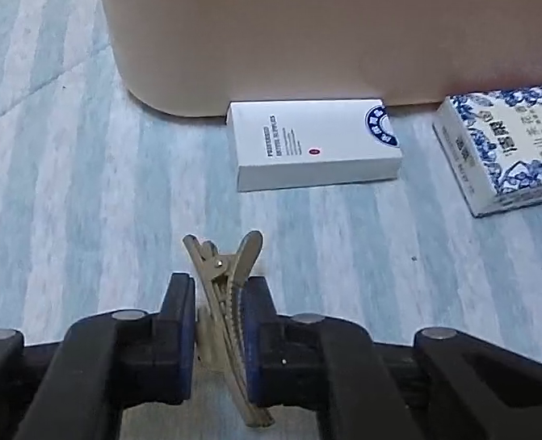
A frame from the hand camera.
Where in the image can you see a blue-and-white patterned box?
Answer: 523,147
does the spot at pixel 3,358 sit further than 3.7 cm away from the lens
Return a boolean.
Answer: True
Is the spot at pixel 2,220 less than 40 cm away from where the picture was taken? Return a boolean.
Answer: True
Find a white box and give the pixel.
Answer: 315,143
